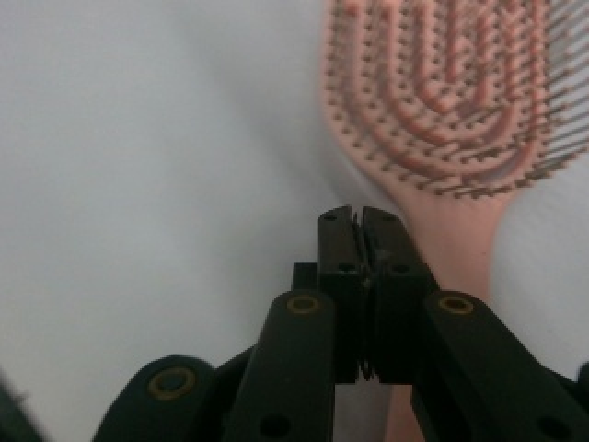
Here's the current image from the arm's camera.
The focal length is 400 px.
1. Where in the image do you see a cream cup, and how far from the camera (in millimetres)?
I can't tell, because I don't see any cream cup.
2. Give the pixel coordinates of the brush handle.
(464, 249)
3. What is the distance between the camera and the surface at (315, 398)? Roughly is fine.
Around 48 millimetres
